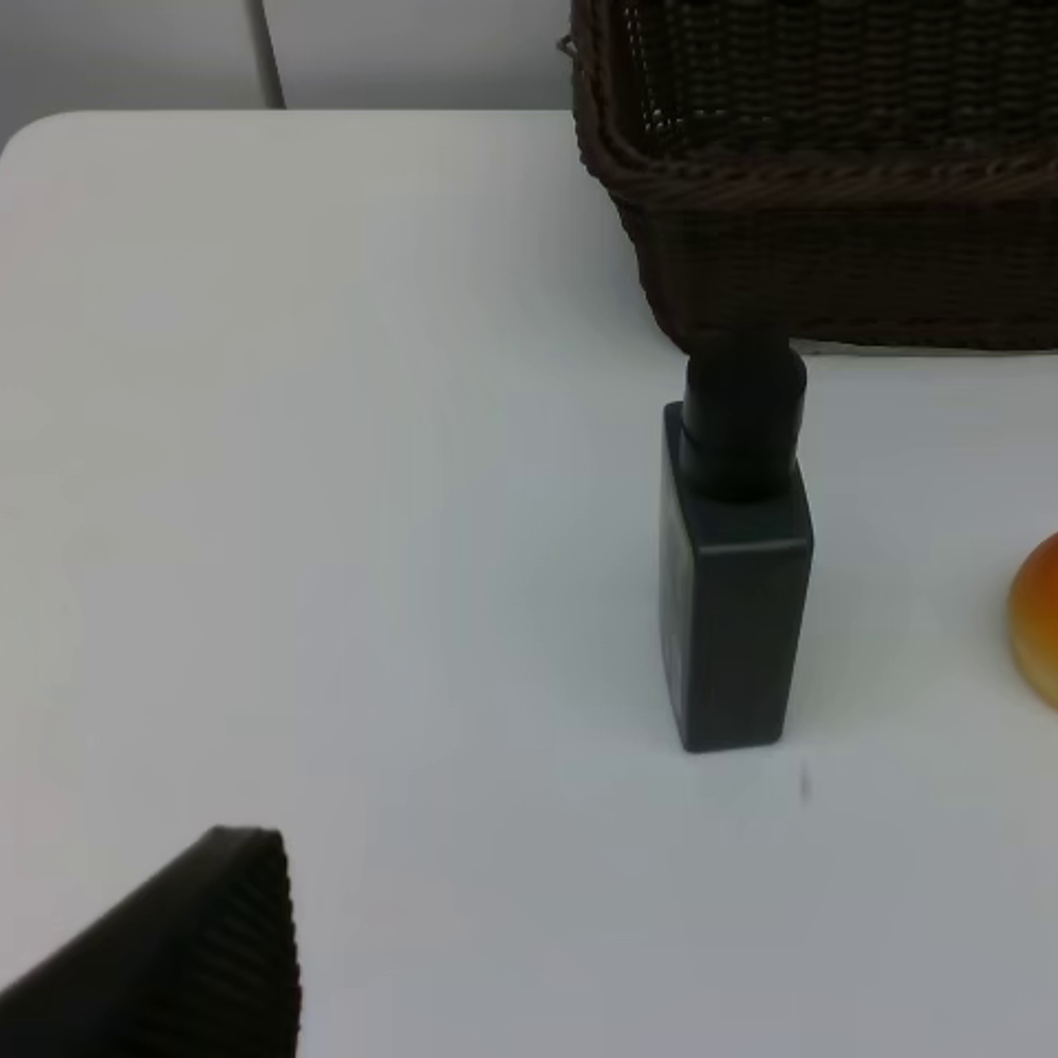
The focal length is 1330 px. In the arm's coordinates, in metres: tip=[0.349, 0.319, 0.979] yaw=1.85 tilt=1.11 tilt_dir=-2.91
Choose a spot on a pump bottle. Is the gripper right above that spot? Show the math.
Pump bottle: at (737, 598)
Going straight down, the gripper lands: below the picture
Offset right in the picture ≈ 0.033 m
Offset up in the picture ≈ 0.162 m
Picture right, in the arm's axes = (cos(yaw), sin(yaw)) = (cos(1.85), sin(1.85)) = (-0.276, 0.961)
Picture up, in the arm's axes = (-sin(yaw), cos(yaw)) = (-0.961, -0.276)
Move = offset right × picture right + offset up × picture up = 0.033 × (-0.276, 0.961) + 0.162 × (-0.961, -0.276) = (-0.165, -0.013) m
Target = tip + move = (0.349, 0.319) + (-0.165, -0.013) = (0.184, 0.306) m
Length of the move = √((-0.165)² + (-0.013)²) = 0.166 m
Lined up (within 0.02 m)? 0.166 ≥ 0.02, so no
